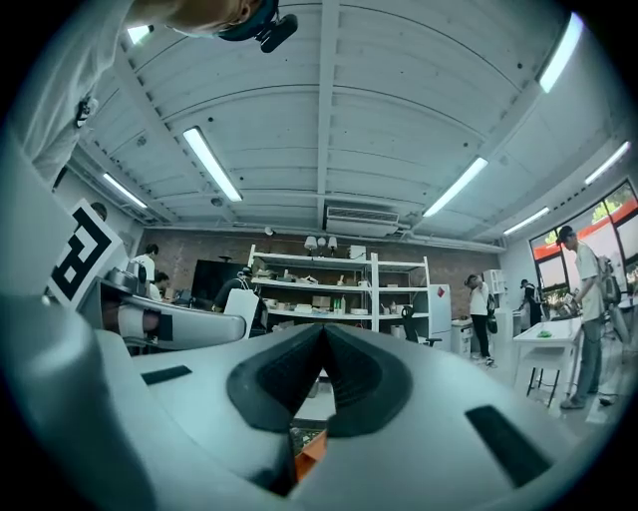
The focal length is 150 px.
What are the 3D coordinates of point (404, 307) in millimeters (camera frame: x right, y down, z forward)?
(1157, 815, 1925)

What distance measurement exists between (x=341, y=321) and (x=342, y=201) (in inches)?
83.56

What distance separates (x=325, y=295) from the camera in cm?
267.6

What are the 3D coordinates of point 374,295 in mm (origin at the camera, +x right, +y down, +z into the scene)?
(759, 669, 2121)

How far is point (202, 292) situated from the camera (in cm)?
227.4

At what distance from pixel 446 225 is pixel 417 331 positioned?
7.774ft

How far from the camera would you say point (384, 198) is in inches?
92.16

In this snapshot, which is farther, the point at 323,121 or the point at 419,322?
the point at 419,322

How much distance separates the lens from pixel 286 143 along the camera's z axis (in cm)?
153.4

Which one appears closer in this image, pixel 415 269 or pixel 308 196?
pixel 308 196

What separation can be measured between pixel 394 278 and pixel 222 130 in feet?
11.842

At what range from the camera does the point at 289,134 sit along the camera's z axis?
1.423 meters

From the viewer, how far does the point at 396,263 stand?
230.9 centimetres

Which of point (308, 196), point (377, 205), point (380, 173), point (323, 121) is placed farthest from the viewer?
point (377, 205)

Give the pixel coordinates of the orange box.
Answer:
(310,453)

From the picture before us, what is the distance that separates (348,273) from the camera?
9.295ft

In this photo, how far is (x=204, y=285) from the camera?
2.314 metres

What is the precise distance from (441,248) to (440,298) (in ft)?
5.023
